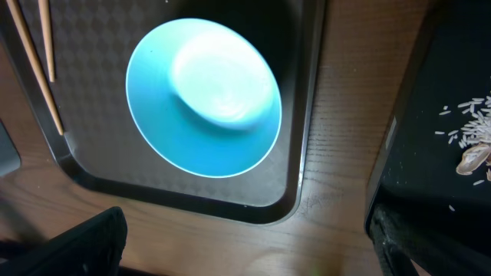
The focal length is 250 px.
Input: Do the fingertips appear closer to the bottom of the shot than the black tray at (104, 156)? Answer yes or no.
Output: Yes.
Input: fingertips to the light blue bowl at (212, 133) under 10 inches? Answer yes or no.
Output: Yes.
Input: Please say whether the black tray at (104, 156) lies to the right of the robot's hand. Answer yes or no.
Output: No.
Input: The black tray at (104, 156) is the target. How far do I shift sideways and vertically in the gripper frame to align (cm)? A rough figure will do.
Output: left by 17; down by 7
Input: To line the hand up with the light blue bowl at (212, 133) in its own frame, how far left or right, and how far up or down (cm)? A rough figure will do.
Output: left by 3; down by 2
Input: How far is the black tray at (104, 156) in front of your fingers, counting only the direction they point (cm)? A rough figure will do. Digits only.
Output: 19
